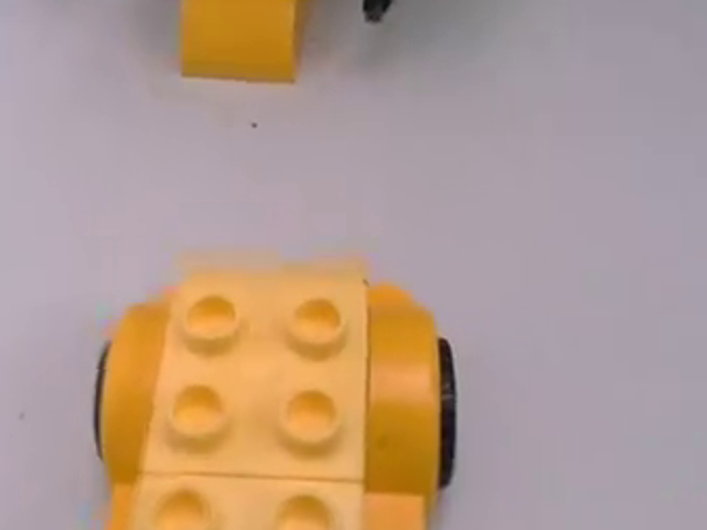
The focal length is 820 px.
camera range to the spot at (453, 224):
19.5 centimeters
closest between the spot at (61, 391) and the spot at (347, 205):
the spot at (61, 391)
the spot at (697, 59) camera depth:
23.3 centimeters
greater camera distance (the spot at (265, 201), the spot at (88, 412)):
the spot at (265, 201)
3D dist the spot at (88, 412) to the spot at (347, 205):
7.7 centimeters
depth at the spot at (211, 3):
21.5 centimeters
